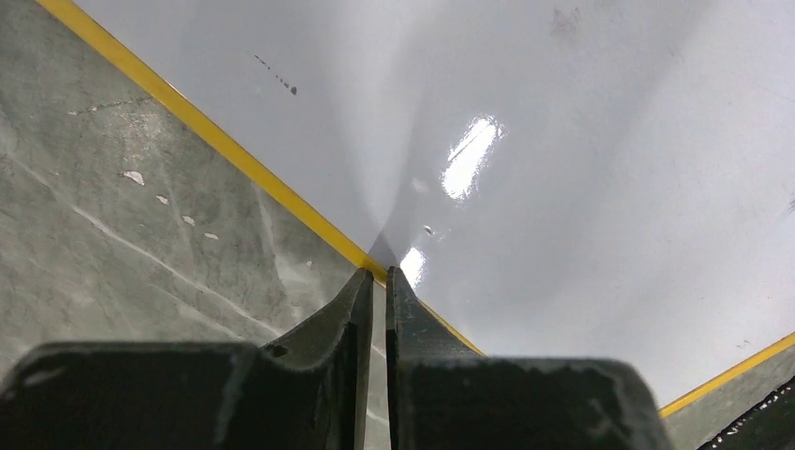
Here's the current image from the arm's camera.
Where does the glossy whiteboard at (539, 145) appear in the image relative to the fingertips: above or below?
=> above
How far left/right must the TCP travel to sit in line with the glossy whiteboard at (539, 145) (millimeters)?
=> 54 mm right
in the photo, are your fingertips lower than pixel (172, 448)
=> no
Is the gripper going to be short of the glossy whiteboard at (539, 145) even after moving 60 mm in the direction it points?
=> no
